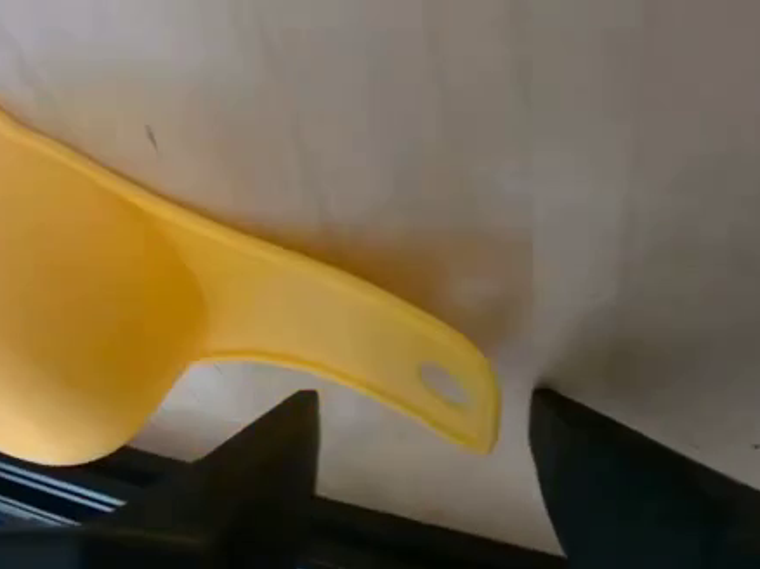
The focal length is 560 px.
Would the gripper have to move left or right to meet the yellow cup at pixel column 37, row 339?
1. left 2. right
1.
